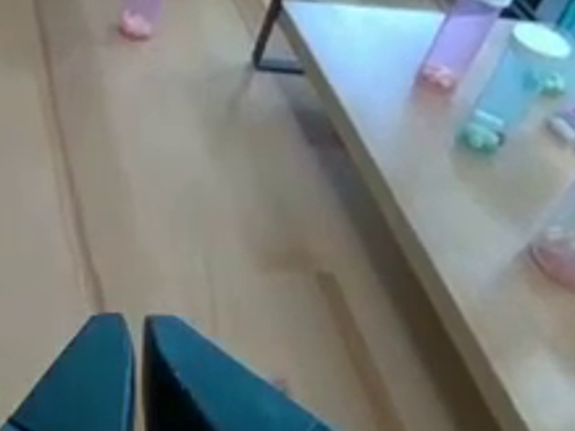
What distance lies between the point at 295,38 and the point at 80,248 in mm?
194

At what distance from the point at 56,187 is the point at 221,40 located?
19.3 cm

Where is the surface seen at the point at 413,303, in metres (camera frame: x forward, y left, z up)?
(0.428, -0.056, -0.041)

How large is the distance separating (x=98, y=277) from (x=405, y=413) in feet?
0.462

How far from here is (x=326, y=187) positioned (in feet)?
1.551

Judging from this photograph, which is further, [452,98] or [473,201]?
[452,98]

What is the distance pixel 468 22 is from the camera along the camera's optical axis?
1.565ft

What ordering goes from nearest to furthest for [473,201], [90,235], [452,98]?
[90,235] → [473,201] → [452,98]

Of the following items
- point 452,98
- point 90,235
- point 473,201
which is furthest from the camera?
point 452,98

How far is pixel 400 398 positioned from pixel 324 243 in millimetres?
90

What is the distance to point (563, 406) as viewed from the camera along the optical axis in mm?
346

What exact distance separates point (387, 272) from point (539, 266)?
69 mm

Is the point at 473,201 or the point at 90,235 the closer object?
the point at 90,235

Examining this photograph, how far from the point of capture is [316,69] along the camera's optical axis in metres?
0.478

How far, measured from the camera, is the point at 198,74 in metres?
0.517

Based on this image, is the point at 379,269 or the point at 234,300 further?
the point at 379,269

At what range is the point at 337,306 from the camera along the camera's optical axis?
0.411 m

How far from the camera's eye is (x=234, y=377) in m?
0.087

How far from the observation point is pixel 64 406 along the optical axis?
0.076m

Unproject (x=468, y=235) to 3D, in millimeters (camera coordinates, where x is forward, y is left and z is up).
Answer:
(406, -76, -9)

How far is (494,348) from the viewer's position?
35.8cm

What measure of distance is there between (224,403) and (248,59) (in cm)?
48.1

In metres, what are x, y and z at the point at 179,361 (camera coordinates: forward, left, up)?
(0.090, 0.011, -0.015)
